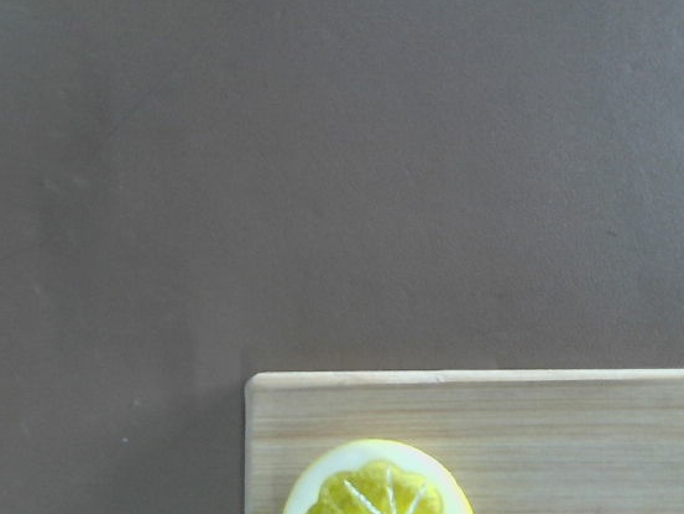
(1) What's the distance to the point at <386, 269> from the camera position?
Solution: about 21.1 cm
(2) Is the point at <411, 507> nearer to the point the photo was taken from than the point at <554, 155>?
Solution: yes
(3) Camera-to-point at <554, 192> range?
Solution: about 21.1 cm
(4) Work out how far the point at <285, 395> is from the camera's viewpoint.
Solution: about 19.2 cm
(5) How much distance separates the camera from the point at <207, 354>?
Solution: about 21.0 cm
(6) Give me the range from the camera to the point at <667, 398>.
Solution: about 18.8 cm
